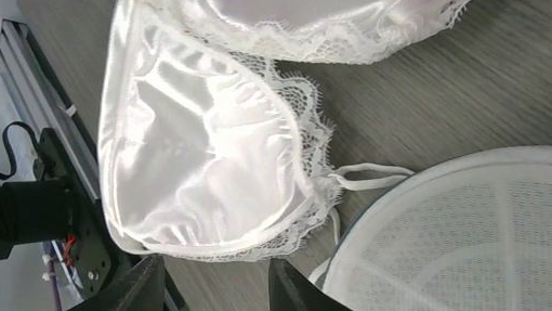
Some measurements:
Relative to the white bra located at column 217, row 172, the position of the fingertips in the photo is lower.
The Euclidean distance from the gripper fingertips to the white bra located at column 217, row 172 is 11.9cm.
